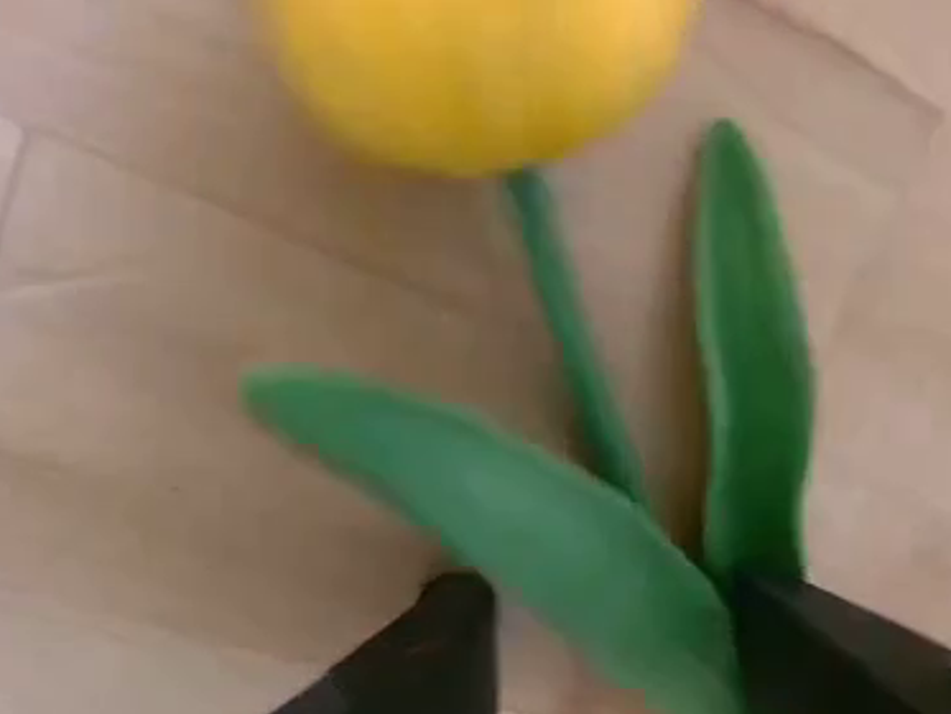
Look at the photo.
**What left/right and up/down correction puts the leaf @ column 554, row 534 dead ahead of the jaws?**
left: 0.7 cm, then up: 1.9 cm

**What depth does the camera see the leaf @ column 554, row 534 at?**
8.7 cm

